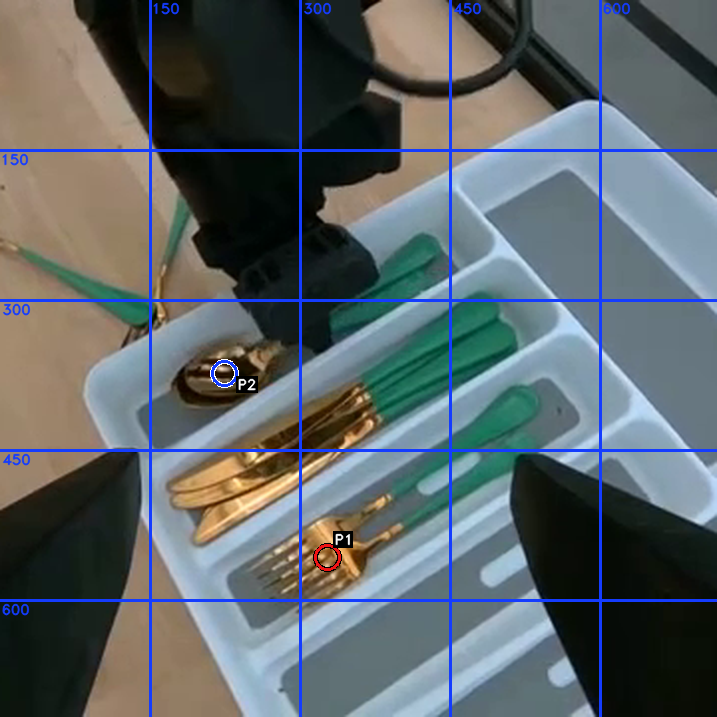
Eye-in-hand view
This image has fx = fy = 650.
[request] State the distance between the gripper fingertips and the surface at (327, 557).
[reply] The Euclidean distance from the gripper fingertips to the surface at (327, 557) is 26.4 centimetres.
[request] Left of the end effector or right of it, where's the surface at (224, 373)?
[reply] Compared with the jaws, the surface at (224, 373) is off to the left.
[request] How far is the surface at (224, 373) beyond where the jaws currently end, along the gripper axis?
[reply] The forward offset of the surface at (224, 373) from the gripper's fingertips along the gripper's pointing direction is 25.6 centimetres.
